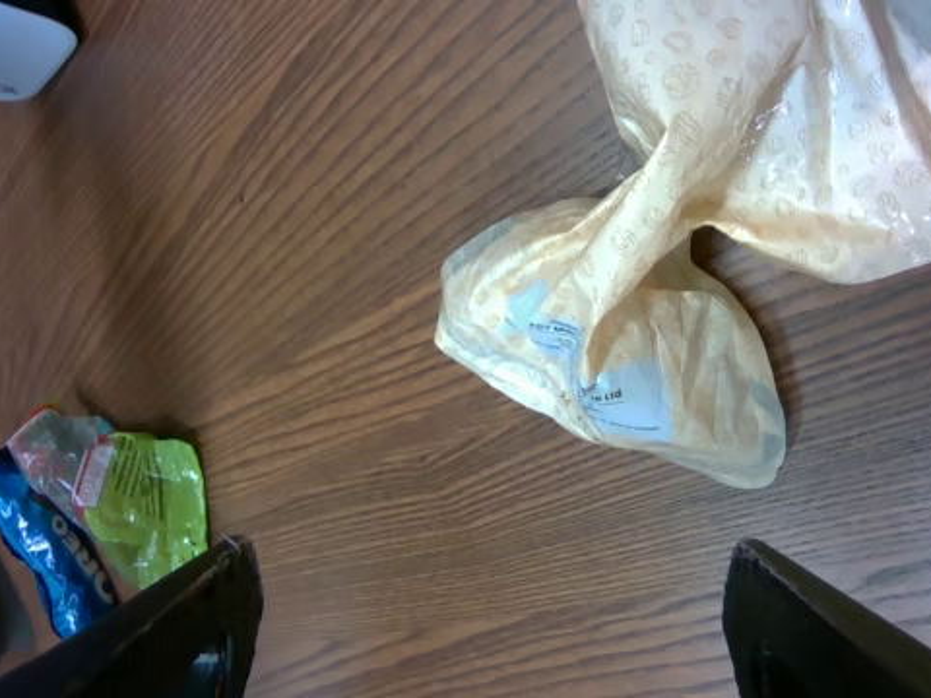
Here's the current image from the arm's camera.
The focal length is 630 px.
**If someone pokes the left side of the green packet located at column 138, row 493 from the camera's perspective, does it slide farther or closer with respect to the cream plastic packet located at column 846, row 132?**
closer

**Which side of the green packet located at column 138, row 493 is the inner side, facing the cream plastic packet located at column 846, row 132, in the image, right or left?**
right

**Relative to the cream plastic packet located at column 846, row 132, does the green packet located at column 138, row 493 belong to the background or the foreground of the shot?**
the background

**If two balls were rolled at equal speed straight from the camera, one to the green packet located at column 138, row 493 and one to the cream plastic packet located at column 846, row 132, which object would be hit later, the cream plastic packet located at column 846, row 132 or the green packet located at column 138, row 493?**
the green packet

